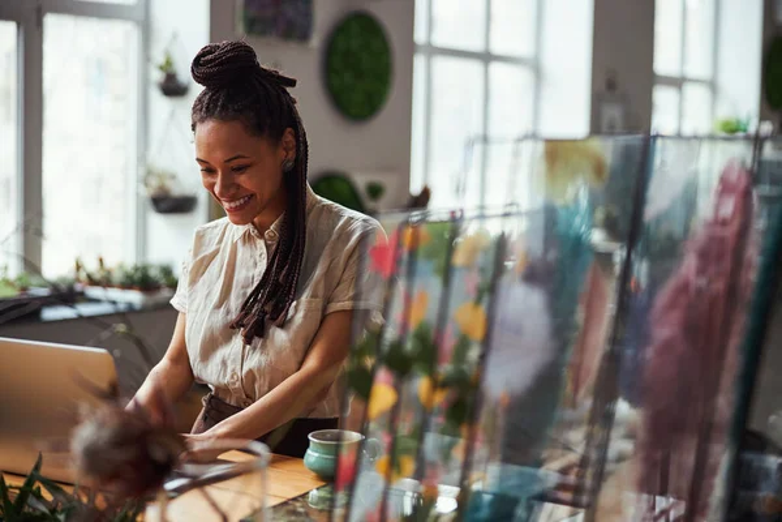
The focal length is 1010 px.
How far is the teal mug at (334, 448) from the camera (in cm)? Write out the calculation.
Endpoints: (307, 438), (364, 438)
True span ≈ 9.2 cm
Span in the image = 364 - 307 = 57 px
Depth = focal length × true span / span in the image = 1010 × 9.2 / 57 = 163.0 cm
